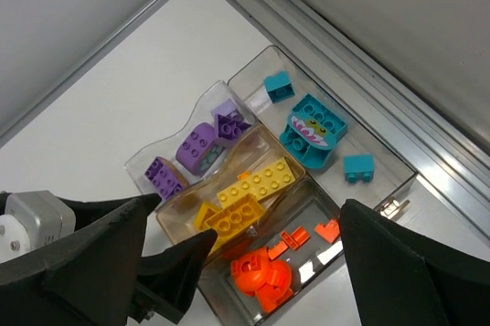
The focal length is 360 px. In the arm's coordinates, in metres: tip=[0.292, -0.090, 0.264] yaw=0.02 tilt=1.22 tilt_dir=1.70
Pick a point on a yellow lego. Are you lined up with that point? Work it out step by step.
Yellow lego: pixel (270, 181)
Where the gripper would land if it went straight down: (323, 257)
Gap right in the picture ~ -0.050 m
Gap up in the picture ~ 0.086 m
Picture right, in the arm's axes = (cos(yaw), sin(yaw)) = (cos(0.02), sin(0.02)) = (1.000, 0.020)
Picture up, in the arm's axes = (-sin(yaw), cos(yaw)) = (-0.020, 1.000)
Move = gap right * picture right + gap up * picture up = -0.050 * (1.000, 0.020) + 0.086 * (-0.020, 1.000) = (-0.052, 0.085) m
Target = tip + move = (0.292, -0.090) + (-0.052, 0.085) = (0.240, -0.005) m
Distance to move = sqrt((-0.052)**2 + 0.085**2) = 0.100 m
Lined up (within 0.02 m)? 0.100 >= 0.02, so no
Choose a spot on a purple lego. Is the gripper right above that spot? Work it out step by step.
Purple lego: pixel (198, 152)
Where the gripper would land if it went straight down: (323, 257)
Gap right in the picture ~ -0.133 m
Gap up in the picture ~ 0.126 m
Picture right, in the arm's axes = (cos(yaw), sin(yaw)) = (cos(0.02), sin(0.02)) = (1.000, 0.020)
Picture up, in the arm's axes = (-sin(yaw), cos(yaw)) = (-0.020, 1.000)
Move = gap right * picture right + gap up * picture up = -0.133 * (1.000, 0.020) + 0.126 * (-0.020, 1.000) = (-0.136, 0.123) m
Target = tip + move = (0.292, -0.090) + (-0.136, 0.123) = (0.156, 0.033) m
Distance to move = sqrt((-0.136)**2 + 0.123**2) = 0.183 m
Lined up (within 0.02 m)? 0.183 >= 0.02, so no
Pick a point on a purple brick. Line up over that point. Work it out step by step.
Purple brick: pixel (229, 131)
Where the gripper would land if it went straight down: (323, 257)
Gap right in the picture ~ -0.093 m
Gap up in the picture ~ 0.147 m
Picture right, in the arm's axes = (cos(yaw), sin(yaw)) = (cos(0.02), sin(0.02)) = (1.000, 0.020)
Picture up, in the arm's axes = (-sin(yaw), cos(yaw)) = (-0.020, 1.000)
Move = gap right * picture right + gap up * picture up = -0.093 * (1.000, 0.020) + 0.147 * (-0.020, 1.000) = (-0.096, 0.145) m
Target = tip + move = (0.292, -0.090) + (-0.096, 0.145) = (0.196, 0.055) m
Distance to move = sqrt((-0.096)**2 + 0.145**2) = 0.174 m
Already lined up (within 0.02 m)? 0.174 >= 0.02, so no
